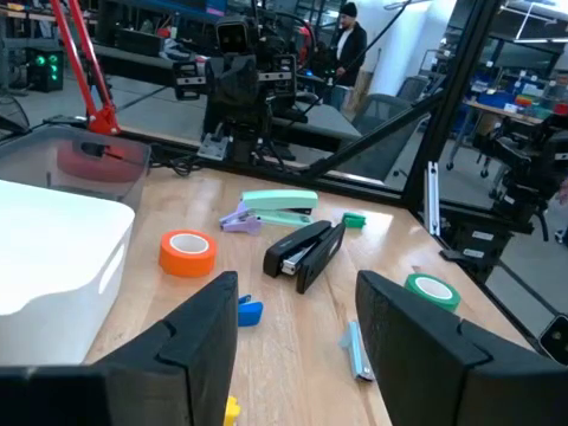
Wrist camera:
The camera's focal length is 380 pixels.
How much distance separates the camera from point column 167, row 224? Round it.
~49 centimetres
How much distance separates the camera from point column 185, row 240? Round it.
~42 centimetres
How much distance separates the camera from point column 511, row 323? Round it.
~48 centimetres
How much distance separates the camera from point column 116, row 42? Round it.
~99 centimetres
